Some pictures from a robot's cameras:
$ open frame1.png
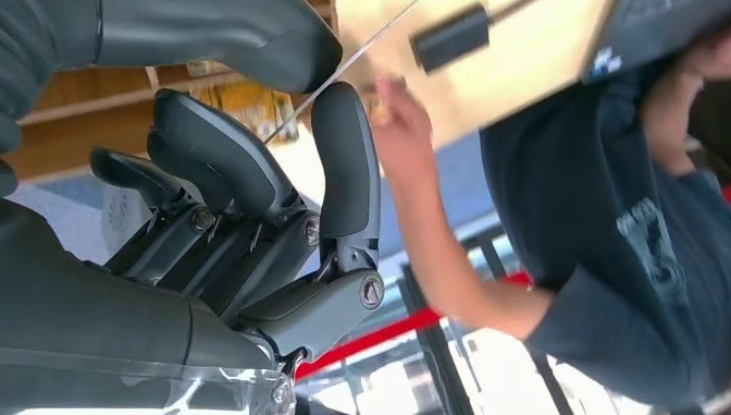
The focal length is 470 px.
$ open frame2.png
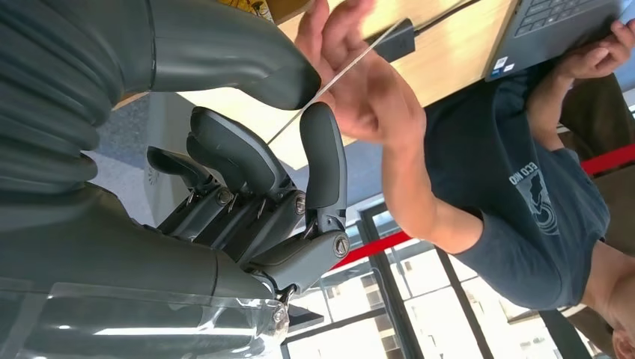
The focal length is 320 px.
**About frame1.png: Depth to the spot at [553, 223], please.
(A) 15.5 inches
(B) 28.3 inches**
B

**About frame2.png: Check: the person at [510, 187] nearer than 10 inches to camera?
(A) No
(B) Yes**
A

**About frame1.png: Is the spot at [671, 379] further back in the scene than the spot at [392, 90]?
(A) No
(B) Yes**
B

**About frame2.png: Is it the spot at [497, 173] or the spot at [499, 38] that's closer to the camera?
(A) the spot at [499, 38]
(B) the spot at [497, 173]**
A

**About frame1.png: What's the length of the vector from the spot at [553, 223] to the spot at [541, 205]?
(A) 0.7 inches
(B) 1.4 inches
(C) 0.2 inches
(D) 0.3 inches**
B

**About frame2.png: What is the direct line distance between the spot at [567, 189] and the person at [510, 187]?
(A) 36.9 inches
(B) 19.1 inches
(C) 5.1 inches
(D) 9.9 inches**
C

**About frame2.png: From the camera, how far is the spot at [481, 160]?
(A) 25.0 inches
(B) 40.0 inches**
A

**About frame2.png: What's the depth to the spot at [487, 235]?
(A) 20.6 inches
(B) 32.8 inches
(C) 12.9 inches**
A

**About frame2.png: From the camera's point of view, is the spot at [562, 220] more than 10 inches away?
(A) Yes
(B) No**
A

